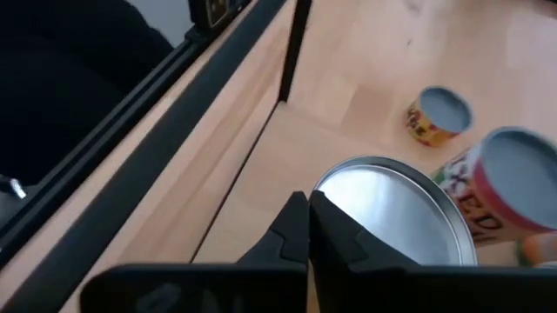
(1) What's the actual width across the orange-sided can at (438, 116)? (Unit: inches)
Solution: roughly 2.9 inches
(2) At what distance from the camera does the silver-topped can at (498, 179) appear? (Unit: inches)
Solution: roughly 6.2 inches
(3) How distant is the silver-topped can at (498, 179) from the orange-sided can at (438, 116)? (Unit: inches)
Solution: roughly 6.6 inches
